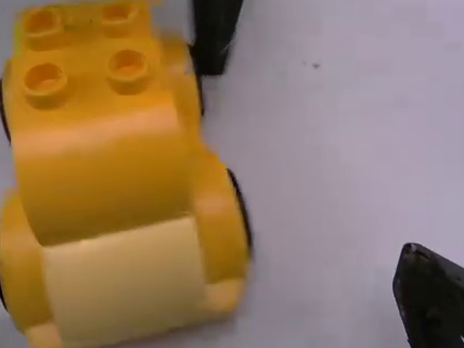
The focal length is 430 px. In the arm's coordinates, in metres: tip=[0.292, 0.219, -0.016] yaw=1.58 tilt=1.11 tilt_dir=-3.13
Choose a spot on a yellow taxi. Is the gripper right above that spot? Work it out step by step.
Yellow taxi: pixel (110, 185)
Going straight down, the gripper lands at: (188, 270)
Error right in the picture ~ -0.015 m
Error up in the picture ~ 0.008 m
Picture right, in the arm's axes = (cos(yaw), sin(yaw)) = (cos(1.58), sin(1.58)) = (-0.009, 1.000)
Picture up, in the arm's axes = (-sin(yaw), cos(yaw)) = (-1.000, -0.009)
Move = error right * picture right + error up * picture up = -0.015 * (-0.009, 1.000) + 0.008 * (-1.000, -0.009) = (-0.008, -0.015) m
New position = tip + move = (0.292, 0.219) + (-0.008, -0.015) = (0.284, 0.204) m
Length of the move = sqrt((-0.008)**2 + (-0.015)**2) = 0.017 m
Lined up (within 0.02 m)? 0.017 < 0.02, so yes
